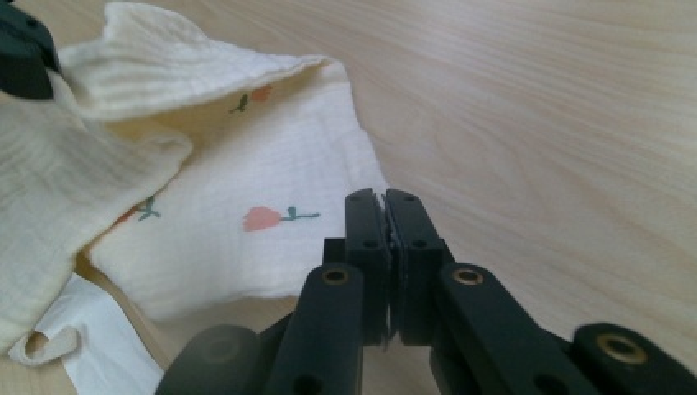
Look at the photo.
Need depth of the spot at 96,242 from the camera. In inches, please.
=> 5.9 inches.
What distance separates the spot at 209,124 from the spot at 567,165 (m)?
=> 0.162 meters.
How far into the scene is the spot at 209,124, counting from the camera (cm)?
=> 17.8 centimeters.
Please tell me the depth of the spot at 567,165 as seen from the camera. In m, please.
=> 0.141 meters.
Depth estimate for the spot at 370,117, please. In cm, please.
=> 17.8 centimeters.
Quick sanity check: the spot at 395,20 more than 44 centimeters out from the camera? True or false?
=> False.
